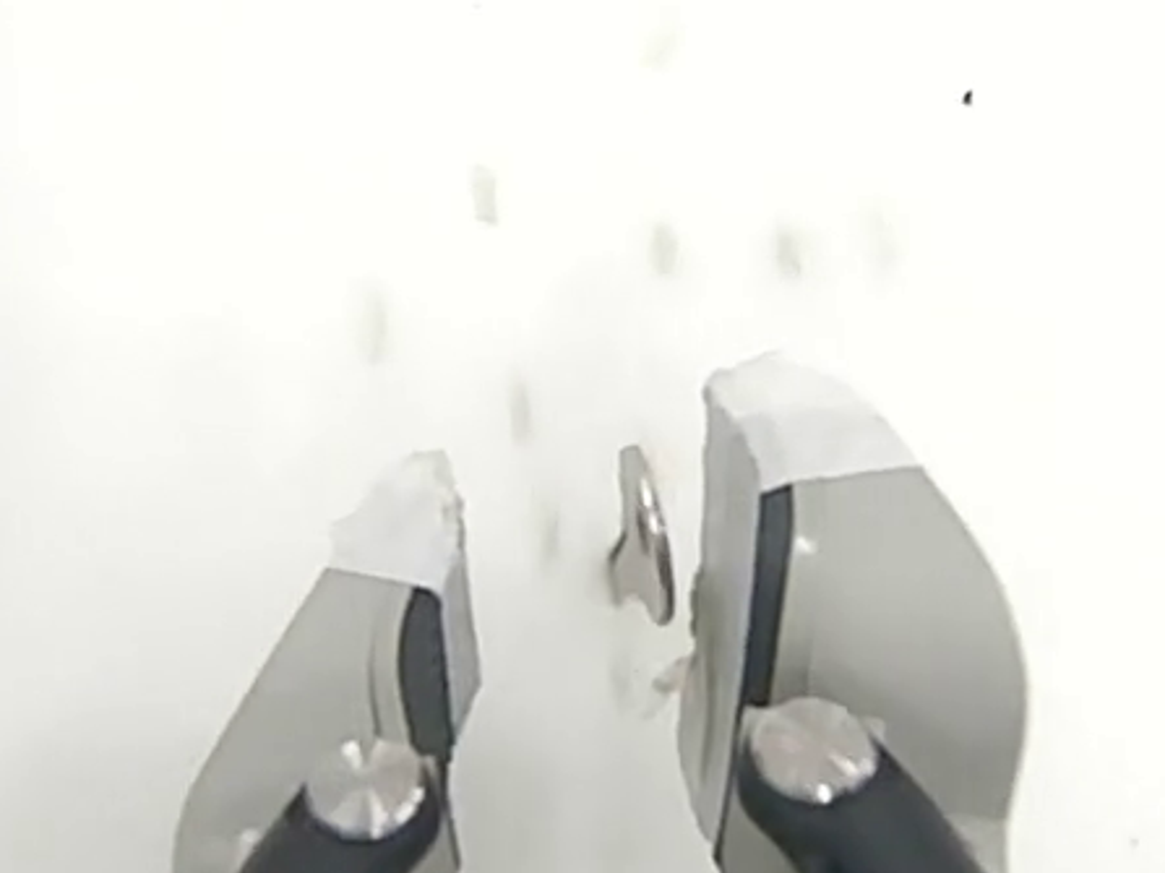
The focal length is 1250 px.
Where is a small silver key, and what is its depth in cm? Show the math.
Location: (645, 545)
Edges: (641, 446), (641, 605)
Size in the image = 605 − 446 = 159 px
True size ≈ 2.0 cm
Distance = focal length × true size ÷ size in the image = 1250 × 2.0 ÷ 159 = 15.7 cm
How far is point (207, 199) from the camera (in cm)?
16.0
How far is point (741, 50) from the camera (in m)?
0.170
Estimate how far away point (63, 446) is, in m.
0.153
